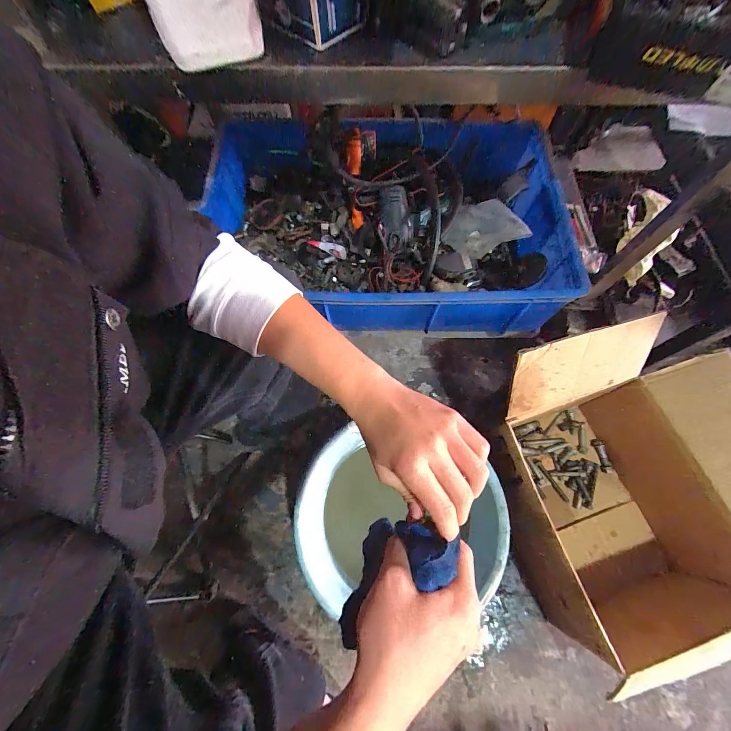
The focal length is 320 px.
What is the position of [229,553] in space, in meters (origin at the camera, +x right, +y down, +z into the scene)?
(-0.302, 0.417, 0.711)

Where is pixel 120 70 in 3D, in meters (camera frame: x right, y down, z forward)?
(-0.303, -0.365, 0.397)

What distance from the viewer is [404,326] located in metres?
0.664

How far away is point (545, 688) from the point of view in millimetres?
615

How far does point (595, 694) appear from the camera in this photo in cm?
62.0

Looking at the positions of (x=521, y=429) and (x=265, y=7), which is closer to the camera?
(x=265, y=7)

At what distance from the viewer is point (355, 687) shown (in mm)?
198

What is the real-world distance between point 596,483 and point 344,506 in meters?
0.597

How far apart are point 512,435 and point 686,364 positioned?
36.5cm

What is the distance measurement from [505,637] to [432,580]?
24.47 inches

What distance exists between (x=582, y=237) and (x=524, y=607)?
837 mm

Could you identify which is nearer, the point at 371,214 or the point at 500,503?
the point at 500,503

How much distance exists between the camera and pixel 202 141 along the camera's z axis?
455 mm

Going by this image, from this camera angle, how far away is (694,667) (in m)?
0.543

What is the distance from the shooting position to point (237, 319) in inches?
12.13

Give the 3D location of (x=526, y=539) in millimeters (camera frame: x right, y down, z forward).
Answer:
(299, 322, 596)

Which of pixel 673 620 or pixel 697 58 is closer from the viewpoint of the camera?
pixel 697 58

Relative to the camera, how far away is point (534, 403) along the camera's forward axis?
1.998 ft

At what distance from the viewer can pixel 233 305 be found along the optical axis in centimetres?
30.4

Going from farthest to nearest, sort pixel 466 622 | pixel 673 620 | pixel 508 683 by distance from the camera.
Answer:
pixel 508 683 > pixel 673 620 > pixel 466 622

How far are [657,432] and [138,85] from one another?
3.404 feet

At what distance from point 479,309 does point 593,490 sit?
515 millimetres

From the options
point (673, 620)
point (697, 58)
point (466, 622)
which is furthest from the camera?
point (673, 620)
